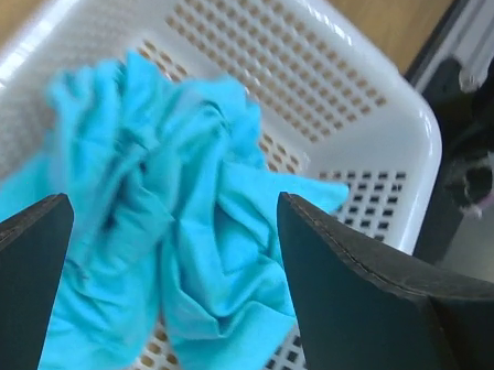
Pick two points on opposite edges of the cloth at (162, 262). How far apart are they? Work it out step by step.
Real span ≈ 19.6 cm
Opposite edges: (9, 177), (287, 331)
Span in pixels = √((287 − 9)² + (331 − 177)²) = 318 px
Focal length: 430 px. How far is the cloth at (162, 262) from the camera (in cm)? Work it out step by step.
Depth = focal length × real span / span in pixels = 430 × 19.6 / 318 = 26.5 cm
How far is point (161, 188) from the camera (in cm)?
25.9
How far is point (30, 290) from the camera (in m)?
0.11
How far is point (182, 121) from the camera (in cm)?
27.3
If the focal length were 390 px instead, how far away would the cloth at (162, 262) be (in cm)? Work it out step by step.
Depth = focal length × real span / span in pixels = 390 × 19.6 / 318 = 24.0 cm
